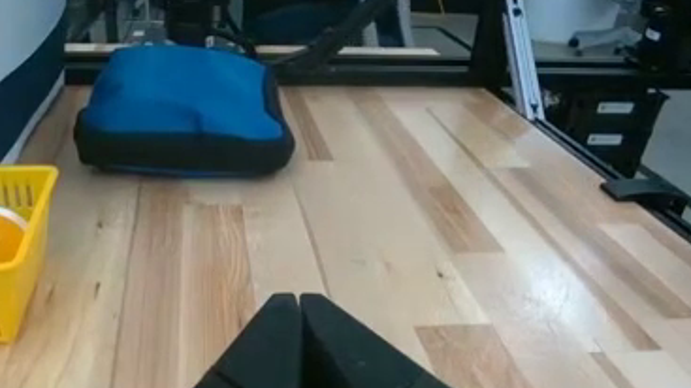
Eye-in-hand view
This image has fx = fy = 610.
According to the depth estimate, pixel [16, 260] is 10.7 inches from the camera.
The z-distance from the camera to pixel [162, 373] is 11.8 inches.
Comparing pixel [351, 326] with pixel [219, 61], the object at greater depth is pixel [219, 61].
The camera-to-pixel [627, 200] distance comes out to 21.5 inches.
